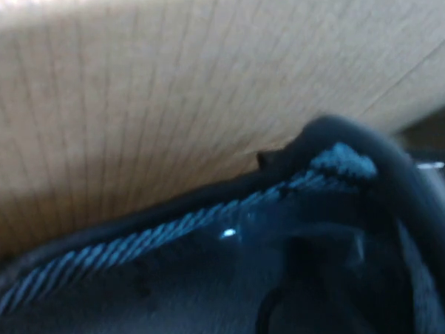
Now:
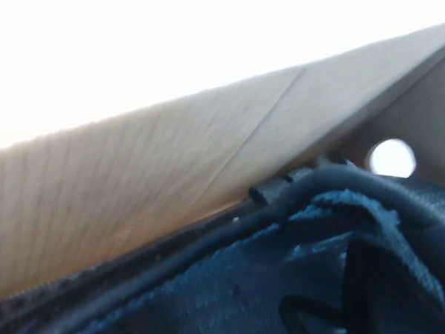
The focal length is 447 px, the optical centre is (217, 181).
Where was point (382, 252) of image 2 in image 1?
on the gripper
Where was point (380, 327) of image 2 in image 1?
on the gripper
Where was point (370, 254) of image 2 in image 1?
on the gripper
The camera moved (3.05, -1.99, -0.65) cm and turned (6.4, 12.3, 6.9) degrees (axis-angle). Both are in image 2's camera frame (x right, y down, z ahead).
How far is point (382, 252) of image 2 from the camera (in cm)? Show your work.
Same point in image 1: it moves with the camera, so can't triangulate
Depth ~ 10.1 cm
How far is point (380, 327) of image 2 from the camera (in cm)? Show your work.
Same point in image 1: it moves with the camera, so can't triangulate
Depth ~ 6.9 cm
